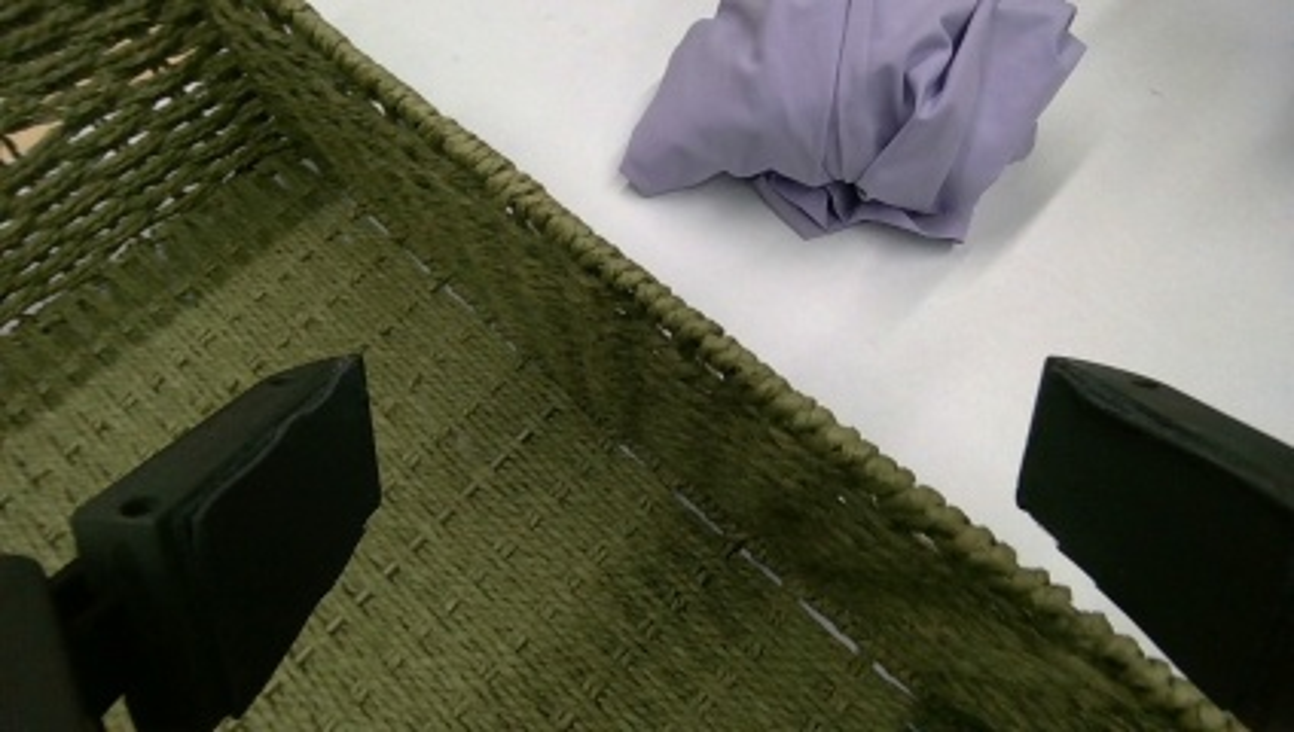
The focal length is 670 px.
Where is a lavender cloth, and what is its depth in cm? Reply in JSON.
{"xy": [865, 102], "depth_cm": 22.6}
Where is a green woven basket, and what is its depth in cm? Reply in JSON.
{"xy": [657, 559], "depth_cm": 22.2}
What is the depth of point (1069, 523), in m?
0.084
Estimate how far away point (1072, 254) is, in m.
0.269
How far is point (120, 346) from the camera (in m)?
0.262
